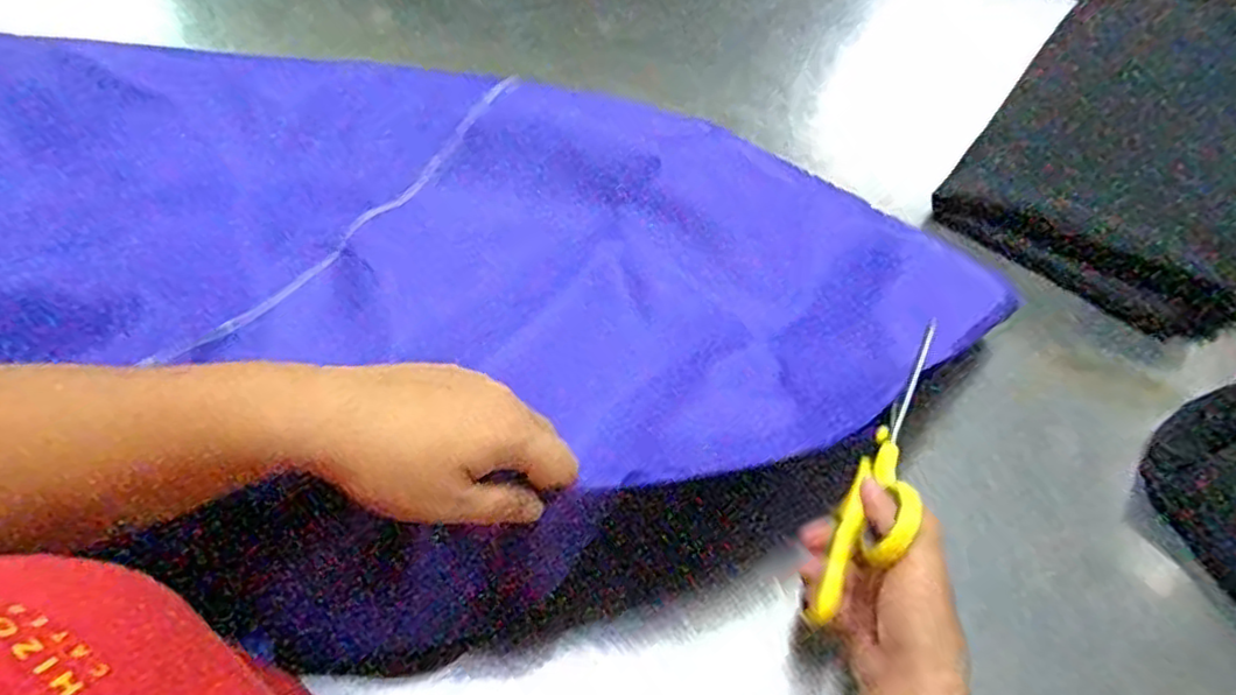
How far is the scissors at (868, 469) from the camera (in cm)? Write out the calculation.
Opposite edges: (935, 333), (802, 615)
Physical size across the line of sight: about 17.6 cm
Apparent size = sqrt((935 - 802)^2 + (615 - 333)^2) = 312 px
Focal length: about 770 px
Depth = focal length * physical size / apparent size = 770 * 17.6 / 312 = 43.4 cm
